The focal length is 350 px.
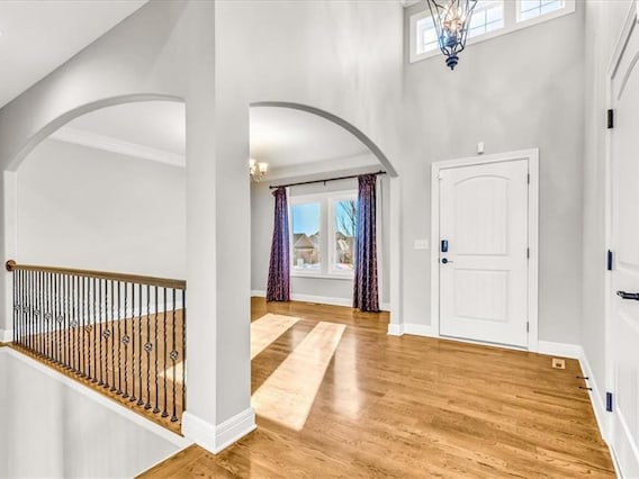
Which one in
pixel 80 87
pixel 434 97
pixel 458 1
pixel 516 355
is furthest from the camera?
pixel 434 97

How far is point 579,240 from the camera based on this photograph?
3.44 meters

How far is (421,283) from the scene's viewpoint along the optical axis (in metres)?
4.30

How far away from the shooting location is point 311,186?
274 inches

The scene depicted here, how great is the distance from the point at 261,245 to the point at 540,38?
5755 millimetres

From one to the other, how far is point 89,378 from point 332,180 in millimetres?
4800

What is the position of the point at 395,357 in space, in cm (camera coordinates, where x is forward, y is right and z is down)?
(351, 76, 117)

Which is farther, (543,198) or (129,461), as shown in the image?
(543,198)

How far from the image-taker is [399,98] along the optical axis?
431cm

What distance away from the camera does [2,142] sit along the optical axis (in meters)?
4.17

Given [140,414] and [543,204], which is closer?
[140,414]

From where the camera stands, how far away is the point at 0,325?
4221mm

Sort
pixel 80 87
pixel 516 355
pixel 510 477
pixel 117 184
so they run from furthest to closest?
pixel 117 184, pixel 516 355, pixel 80 87, pixel 510 477

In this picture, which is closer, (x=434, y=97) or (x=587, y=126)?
(x=587, y=126)

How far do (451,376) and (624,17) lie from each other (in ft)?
8.61

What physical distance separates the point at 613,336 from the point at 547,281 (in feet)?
5.91

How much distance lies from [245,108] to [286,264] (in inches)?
200

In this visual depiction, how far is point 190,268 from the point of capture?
2120 millimetres

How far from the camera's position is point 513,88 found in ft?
12.3

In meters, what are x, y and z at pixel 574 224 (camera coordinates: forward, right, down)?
(3.47, 2.49, -0.15)

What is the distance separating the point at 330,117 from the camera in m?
3.03

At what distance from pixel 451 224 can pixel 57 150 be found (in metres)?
5.29

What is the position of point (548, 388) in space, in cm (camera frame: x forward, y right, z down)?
(276, 178, 116)
